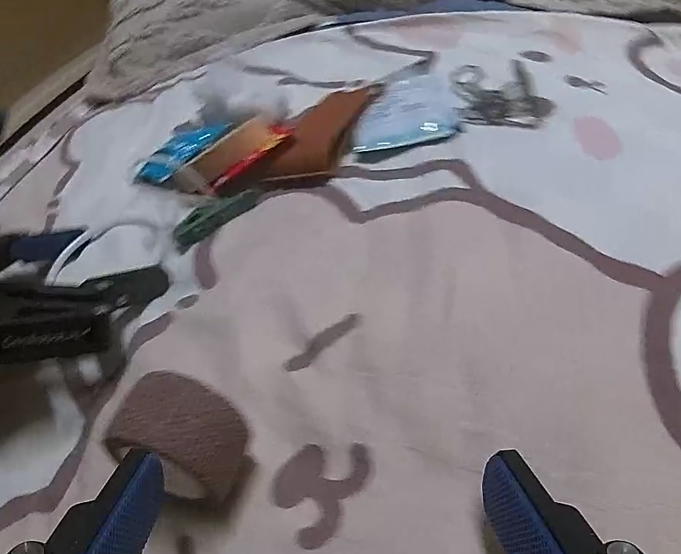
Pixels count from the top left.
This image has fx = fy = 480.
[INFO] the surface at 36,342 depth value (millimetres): 162
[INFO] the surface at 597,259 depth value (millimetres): 174
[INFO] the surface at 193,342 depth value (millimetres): 196
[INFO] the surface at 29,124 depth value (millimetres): 589
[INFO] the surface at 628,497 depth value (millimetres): 108
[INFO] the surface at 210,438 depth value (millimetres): 128
